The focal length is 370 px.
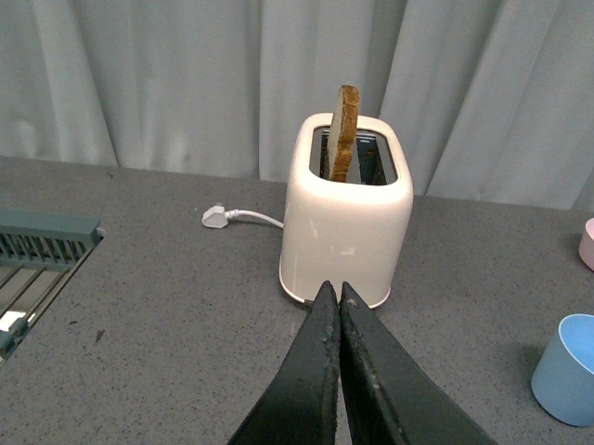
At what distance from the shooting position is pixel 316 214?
35.5 cm

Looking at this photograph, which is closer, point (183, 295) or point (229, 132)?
point (183, 295)

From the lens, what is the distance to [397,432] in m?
0.06

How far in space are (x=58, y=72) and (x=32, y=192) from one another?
20.2 cm

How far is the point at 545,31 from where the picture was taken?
492 millimetres

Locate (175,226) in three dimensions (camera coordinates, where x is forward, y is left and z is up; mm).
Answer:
(556, 181, 2)

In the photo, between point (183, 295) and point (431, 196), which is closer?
point (183, 295)

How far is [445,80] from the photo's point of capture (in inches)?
22.03

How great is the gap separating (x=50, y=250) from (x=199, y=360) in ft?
1.13

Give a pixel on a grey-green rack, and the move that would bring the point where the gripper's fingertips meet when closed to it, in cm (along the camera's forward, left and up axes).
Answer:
(37, 251), offset (45.7, 40.3, -1.5)

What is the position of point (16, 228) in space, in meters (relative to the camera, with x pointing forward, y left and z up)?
(0.530, 0.405, -0.001)

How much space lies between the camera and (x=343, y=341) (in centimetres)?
8.3

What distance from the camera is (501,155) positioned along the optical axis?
61.4 centimetres

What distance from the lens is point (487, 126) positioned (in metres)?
0.58

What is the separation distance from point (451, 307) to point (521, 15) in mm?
392

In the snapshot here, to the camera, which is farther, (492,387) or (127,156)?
(127,156)

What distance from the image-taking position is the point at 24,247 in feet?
1.83

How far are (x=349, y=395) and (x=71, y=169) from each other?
2.473 feet
